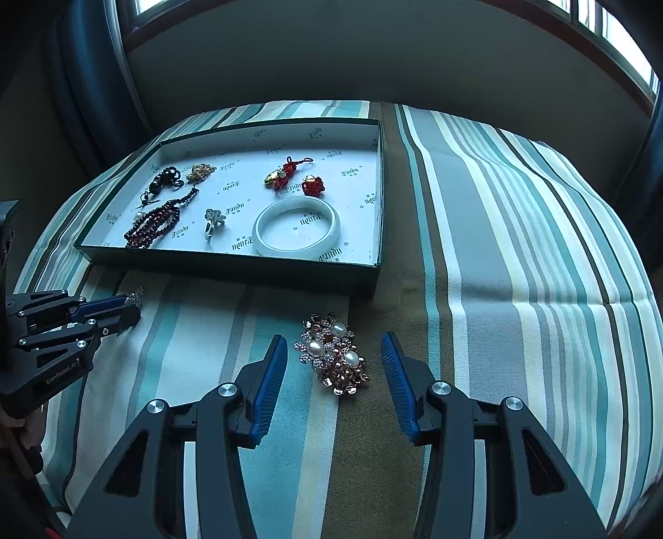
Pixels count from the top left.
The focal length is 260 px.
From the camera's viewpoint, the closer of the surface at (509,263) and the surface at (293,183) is the surface at (509,263).
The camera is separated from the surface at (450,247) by 18.4 cm.
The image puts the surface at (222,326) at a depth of 15.8 cm.
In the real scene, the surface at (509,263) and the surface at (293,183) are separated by 21.3 cm, point to point.
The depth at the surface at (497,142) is 33.9 cm.
